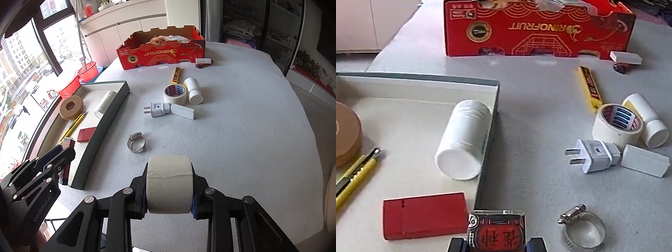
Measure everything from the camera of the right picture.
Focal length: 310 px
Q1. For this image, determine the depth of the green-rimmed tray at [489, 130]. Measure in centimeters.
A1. Its depth is about 27.7 centimeters.

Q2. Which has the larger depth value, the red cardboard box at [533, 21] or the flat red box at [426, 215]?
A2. the red cardboard box

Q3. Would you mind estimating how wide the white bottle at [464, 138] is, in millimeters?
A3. Looks like 39 millimeters.

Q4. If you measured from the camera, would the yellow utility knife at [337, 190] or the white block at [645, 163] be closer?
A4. Closer: the yellow utility knife

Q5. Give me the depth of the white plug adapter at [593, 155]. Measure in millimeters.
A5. 281 millimeters, roughly.

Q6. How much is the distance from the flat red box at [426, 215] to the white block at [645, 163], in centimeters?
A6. That's roughly 21.7 centimeters.

